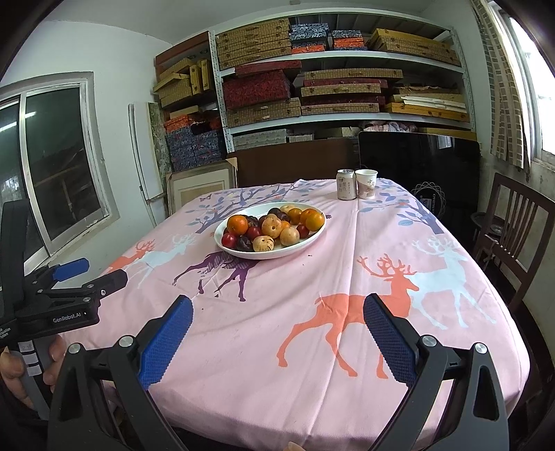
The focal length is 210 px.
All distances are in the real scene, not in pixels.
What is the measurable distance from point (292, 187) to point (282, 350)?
0.674 meters

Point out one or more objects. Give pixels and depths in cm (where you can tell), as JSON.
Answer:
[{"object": "paper cup", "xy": [366, 183], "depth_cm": 60.3}, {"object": "wooden chair", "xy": [513, 236]}, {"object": "drink can", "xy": [346, 184], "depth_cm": 62.9}, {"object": "white plate", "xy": [314, 235]}]

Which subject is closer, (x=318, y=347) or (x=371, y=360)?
(x=371, y=360)

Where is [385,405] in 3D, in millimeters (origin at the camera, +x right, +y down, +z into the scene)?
(101, 161, 137)

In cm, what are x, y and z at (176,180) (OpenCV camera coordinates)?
(-84.4, -46.1, 157.7)

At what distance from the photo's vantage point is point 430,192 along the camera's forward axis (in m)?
1.158

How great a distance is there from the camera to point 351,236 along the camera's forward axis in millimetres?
442

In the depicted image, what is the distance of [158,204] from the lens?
160.7 centimetres

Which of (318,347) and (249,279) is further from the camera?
(249,279)

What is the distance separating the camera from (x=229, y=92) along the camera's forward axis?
1.189 metres

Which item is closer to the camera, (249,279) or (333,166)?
(249,279)

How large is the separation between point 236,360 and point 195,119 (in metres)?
1.950

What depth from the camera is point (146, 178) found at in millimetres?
1441

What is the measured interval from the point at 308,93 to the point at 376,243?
4.051 ft

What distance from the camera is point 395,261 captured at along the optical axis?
341mm

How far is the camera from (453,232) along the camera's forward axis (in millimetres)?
1183

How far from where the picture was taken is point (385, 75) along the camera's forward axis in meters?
1.049

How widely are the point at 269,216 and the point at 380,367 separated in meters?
0.339
